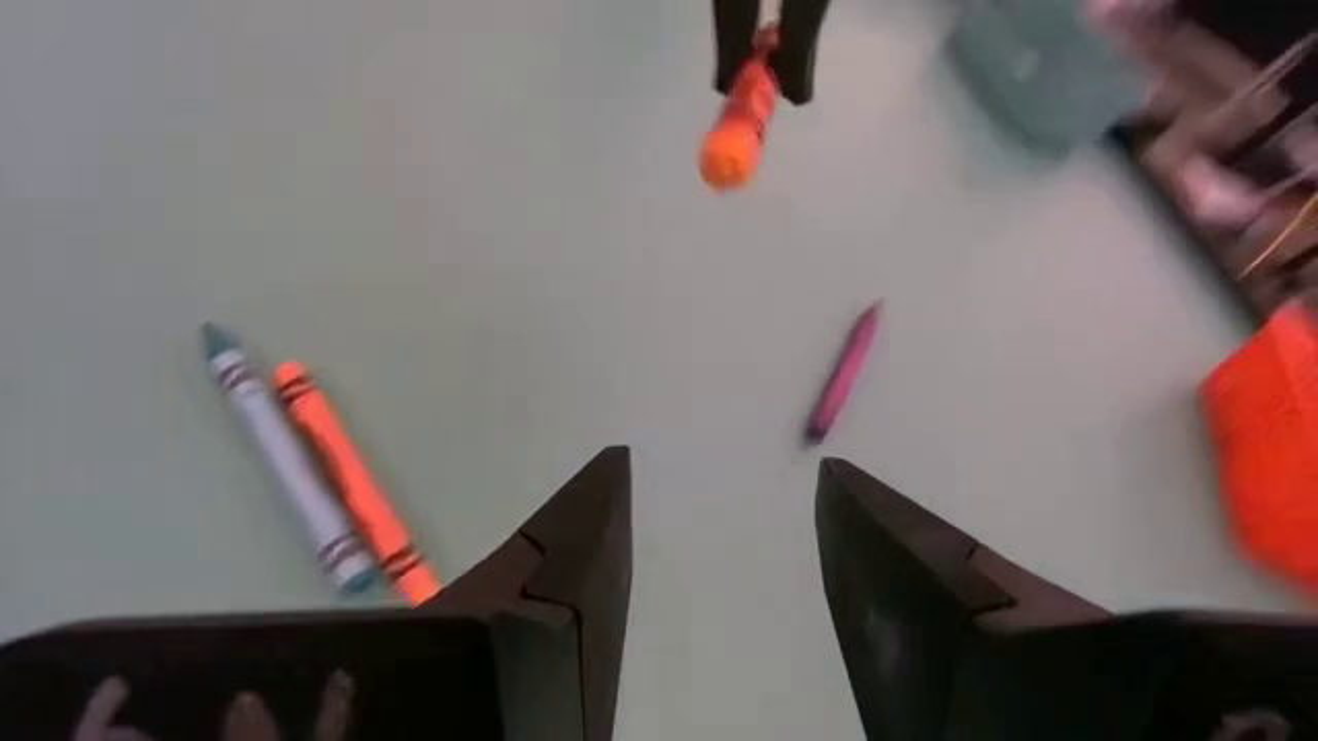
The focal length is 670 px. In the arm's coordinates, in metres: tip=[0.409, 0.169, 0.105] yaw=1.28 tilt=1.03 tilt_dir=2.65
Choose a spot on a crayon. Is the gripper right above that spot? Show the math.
Crayon: pixel (340, 554)
Where the gripper would land: (587, 650)
Gap right in the image ≈ -0.070 m
Gap up in the image ≈ 0.015 m
Image right, in the arm's axes = (cos(yaw), sin(yaw)) = (cos(1.28), sin(1.28)) = (0.287, 0.958)
Image up, in the arm's axes = (-sin(yaw), cos(yaw)) = (-0.958, 0.287)
Move = gap right × image right + gap up × image up = -0.070 × (0.287, 0.958) + 0.015 × (-0.958, 0.287) = (-0.034, -0.063) m
New position = tip + move = (0.409, 0.169) + (-0.034, -0.063) = (0.375, 0.106) m
Distance to move = √((-0.034)² + (-0.063)²) = 0.072 m
Lined up (within 0.02 m)? 0.072 ≥ 0.02, so no
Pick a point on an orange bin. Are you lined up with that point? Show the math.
Orange bin: pixel (1261, 390)
Where the gripper would land: (587, 650)
Gap right in the image ≈ 0.367 m
Gap up in the image ≈ 0.165 m
Image right, in the arm's axes = (cos(yaw), sin(yaw)) = (cos(1.28), sin(1.28)) = (0.287, 0.958)
Image up, in the arm's axes = (-sin(yaw), cos(yaw)) = (-0.958, 0.287)
Move = gap right × image right + gap up × image up = 0.367 × (0.287, 0.958) + 0.165 × (-0.958, 0.287) = (-0.053, 0.399) m
New position = tip + move = (0.409, 0.169) + (-0.053, 0.399) = (0.356, 0.568) m
Distance to move = √((-0.053)² + 0.399²) = 0.403 m
Lined up (within 0.02 m)? 0.403 ≥ 0.02, so no
